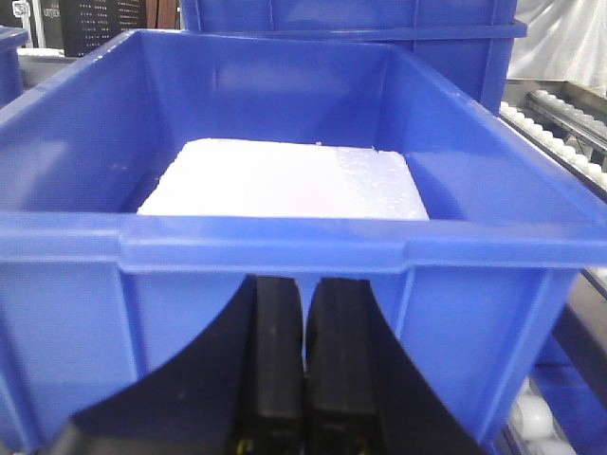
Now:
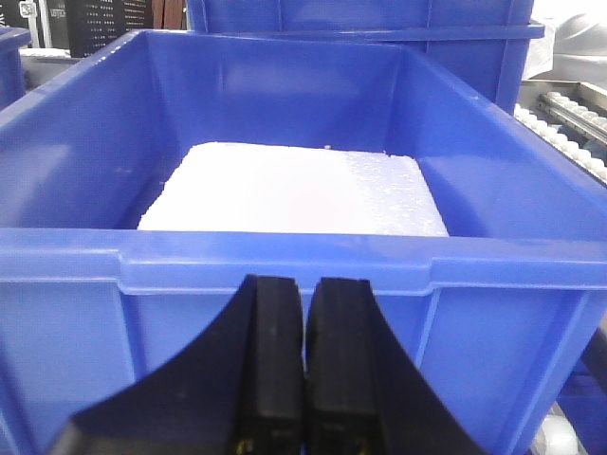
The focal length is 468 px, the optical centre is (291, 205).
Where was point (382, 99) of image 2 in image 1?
[371, 96]
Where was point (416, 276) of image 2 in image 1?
[392, 255]
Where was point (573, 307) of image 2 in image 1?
[539, 285]
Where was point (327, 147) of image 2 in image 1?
[318, 143]
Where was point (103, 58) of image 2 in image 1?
[100, 57]
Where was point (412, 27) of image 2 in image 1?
[400, 26]
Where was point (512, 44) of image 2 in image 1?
[496, 43]
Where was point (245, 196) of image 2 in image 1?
[237, 190]
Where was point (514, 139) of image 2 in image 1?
[491, 133]
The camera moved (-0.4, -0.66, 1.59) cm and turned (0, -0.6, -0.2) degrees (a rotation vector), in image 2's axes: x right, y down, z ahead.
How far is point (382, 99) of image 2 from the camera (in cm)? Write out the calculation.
In image 1: (371, 96)
Lens distortion: small
Without the rotation = (371, 96) rotated by (0, 0.6, 0.2) degrees = (376, 96)
Shift in x = 376 - 382 = -6 px, too small to triangulate
Depth by eye ≈ 62.9 cm
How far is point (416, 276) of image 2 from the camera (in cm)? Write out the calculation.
In image 1: (392, 255)
Lens distortion: small
Without the rotation = (392, 255) rotated by (0, 0.6, 0.2) degrees = (397, 255)
Shift in y = 255 - 276 = -21 px
Pixels from centre = 255 - 205 = 50 px
Depth = (focal length · move down - pixels from centre · move ahead) / shift = (468 · (-0.66) - 50 · 1.59) / (-21) = (-308.88 - 79.5) / (-21) = -388.38 / (-21) = 18.5 cm
